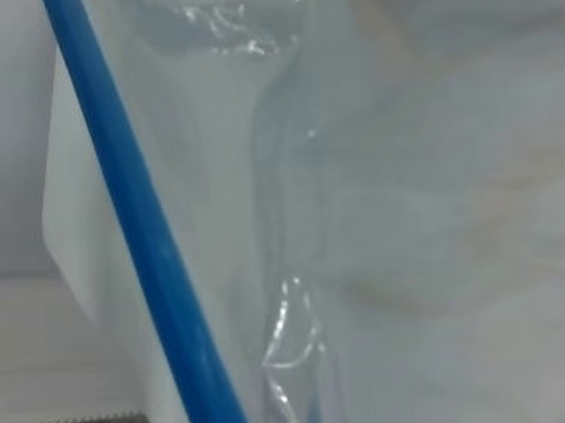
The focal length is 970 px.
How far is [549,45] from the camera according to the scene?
0.995ft

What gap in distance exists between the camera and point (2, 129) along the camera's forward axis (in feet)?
2.87

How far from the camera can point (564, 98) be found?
300 mm

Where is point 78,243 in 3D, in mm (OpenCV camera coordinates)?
(-179, 28, 847)

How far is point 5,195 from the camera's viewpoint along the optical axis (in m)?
0.92

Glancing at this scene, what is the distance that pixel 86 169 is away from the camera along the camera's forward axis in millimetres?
823

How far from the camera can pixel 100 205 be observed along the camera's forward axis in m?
0.79

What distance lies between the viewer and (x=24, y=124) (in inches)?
34.73

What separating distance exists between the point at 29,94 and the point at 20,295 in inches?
9.37

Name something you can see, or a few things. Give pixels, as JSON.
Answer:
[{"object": "blue strip", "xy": [132, 195]}]

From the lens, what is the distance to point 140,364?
699 mm

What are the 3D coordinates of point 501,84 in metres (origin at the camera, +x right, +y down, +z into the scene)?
(0.069, -0.040, 0.308)
